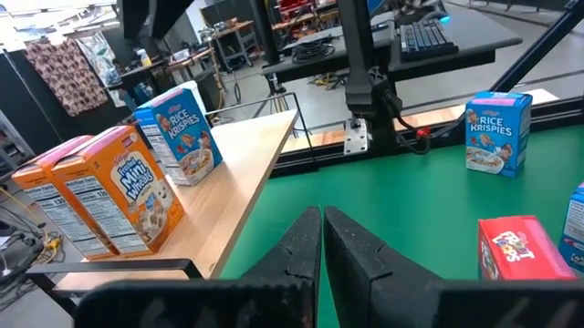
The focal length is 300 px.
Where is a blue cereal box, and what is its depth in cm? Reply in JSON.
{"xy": [497, 109], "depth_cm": 41.8}
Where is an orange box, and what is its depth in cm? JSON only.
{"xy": [110, 172], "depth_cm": 27.5}
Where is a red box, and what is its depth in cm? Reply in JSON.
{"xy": [520, 256], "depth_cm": 21.4}
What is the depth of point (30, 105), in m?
4.094
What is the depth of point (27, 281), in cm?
213.5
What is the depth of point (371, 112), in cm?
55.9
